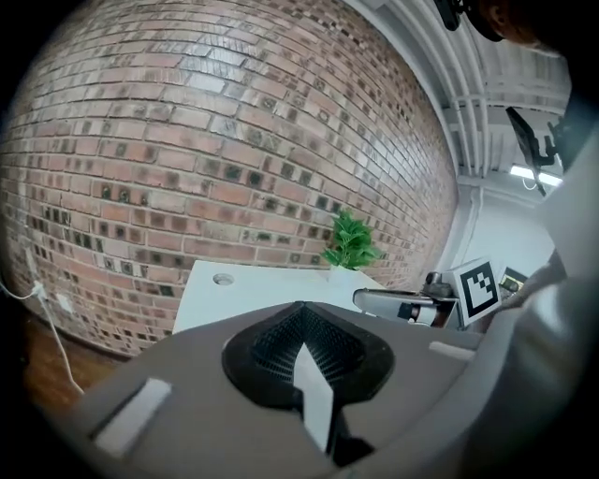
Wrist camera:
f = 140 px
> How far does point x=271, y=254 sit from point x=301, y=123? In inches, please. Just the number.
18.4
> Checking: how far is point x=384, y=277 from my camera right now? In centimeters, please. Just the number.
101.0
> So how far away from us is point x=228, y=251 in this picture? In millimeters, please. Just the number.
431
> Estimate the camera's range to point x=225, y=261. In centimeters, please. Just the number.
43.4
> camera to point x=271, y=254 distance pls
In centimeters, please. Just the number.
50.6
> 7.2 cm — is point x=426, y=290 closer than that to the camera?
No
